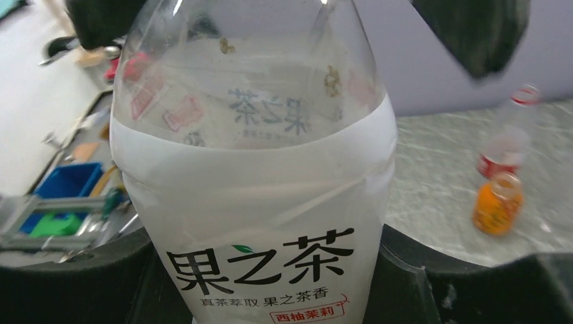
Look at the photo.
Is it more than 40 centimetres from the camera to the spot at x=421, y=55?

yes

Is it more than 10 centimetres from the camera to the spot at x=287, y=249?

no

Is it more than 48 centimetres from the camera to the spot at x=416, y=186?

yes

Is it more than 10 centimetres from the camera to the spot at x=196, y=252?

no

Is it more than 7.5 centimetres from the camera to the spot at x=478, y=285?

no

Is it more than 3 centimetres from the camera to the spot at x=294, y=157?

yes

